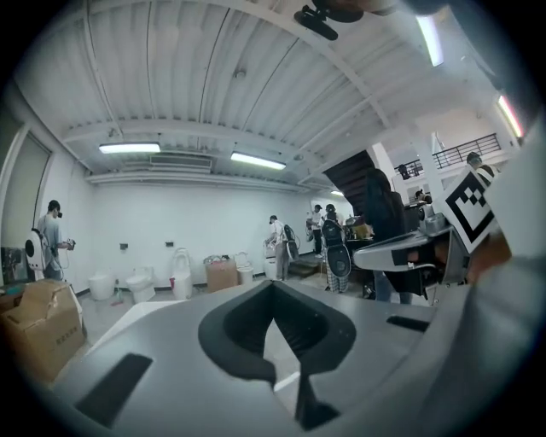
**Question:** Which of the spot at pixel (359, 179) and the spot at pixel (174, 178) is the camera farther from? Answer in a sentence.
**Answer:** My answer is the spot at pixel (359, 179).

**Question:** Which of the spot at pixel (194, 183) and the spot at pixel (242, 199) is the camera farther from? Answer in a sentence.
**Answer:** My answer is the spot at pixel (242, 199).

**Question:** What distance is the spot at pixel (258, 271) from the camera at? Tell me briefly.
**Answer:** 11.9 feet, roughly.

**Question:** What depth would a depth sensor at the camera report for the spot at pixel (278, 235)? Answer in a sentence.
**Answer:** The spot at pixel (278, 235) sits about 10.6 feet away.

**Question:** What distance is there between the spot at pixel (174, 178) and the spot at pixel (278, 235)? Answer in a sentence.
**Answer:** I get 9.6 feet.

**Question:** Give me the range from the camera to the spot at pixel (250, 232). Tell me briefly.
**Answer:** 12.2 feet or so.

